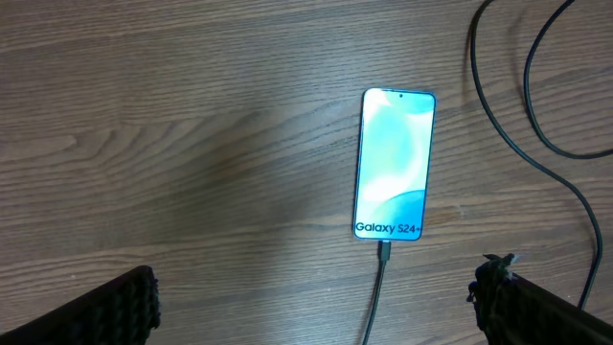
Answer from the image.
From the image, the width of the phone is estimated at 7.5 centimeters.
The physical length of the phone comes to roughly 15.7 centimeters.
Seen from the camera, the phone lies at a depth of 32.1 centimeters.
